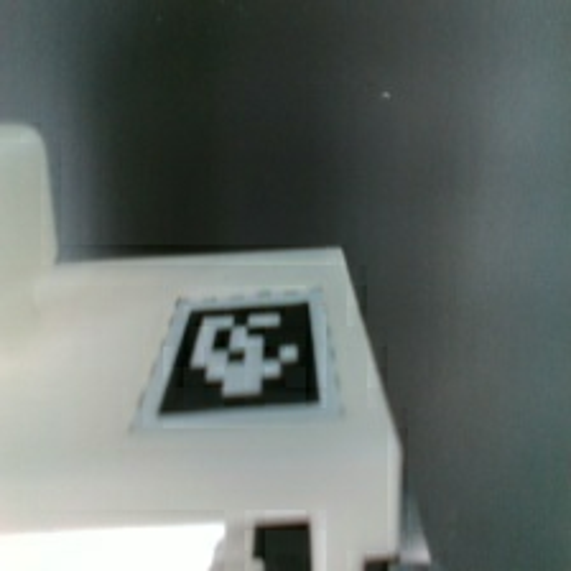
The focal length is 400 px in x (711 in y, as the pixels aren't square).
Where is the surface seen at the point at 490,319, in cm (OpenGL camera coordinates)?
(7.4, -0.8, -14.8)

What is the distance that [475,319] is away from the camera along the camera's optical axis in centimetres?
14.8

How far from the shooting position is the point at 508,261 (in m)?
0.145

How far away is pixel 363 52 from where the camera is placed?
0.424 feet

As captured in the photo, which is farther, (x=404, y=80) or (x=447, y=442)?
(x=447, y=442)

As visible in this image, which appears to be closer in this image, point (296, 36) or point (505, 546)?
point (296, 36)

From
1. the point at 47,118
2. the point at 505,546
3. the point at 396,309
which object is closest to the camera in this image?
the point at 47,118

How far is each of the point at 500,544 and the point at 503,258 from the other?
6.8 cm

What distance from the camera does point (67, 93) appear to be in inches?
4.86

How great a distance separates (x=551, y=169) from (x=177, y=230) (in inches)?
5.11

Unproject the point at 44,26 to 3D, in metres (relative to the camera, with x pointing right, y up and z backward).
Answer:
(-0.073, 0.043, -0.120)

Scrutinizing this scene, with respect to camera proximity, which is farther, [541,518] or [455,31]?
[541,518]

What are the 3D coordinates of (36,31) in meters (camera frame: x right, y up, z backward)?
(-0.075, 0.042, -0.120)

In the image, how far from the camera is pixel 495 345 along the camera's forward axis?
0.493 ft

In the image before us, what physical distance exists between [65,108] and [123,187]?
0.021 meters

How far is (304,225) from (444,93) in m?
0.052

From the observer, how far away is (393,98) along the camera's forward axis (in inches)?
5.21

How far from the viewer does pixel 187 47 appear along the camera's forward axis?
0.124m

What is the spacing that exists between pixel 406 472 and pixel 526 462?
49mm

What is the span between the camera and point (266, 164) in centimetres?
13.2

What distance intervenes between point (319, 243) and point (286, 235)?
12mm

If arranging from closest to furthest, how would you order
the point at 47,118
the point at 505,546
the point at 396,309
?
the point at 47,118, the point at 396,309, the point at 505,546

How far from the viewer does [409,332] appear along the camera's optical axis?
14.6cm
